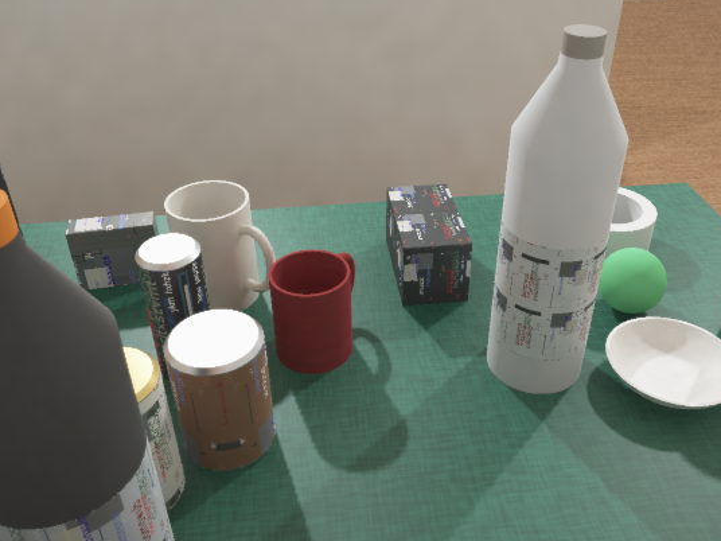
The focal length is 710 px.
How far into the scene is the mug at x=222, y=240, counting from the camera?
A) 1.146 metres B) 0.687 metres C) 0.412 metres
B

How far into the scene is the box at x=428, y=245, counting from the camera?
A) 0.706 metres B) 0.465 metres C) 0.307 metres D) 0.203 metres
A

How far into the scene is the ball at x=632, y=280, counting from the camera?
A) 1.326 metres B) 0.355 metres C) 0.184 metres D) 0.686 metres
D

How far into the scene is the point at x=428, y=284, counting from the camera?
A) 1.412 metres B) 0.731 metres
B

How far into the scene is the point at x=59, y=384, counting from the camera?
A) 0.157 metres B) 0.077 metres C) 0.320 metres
C

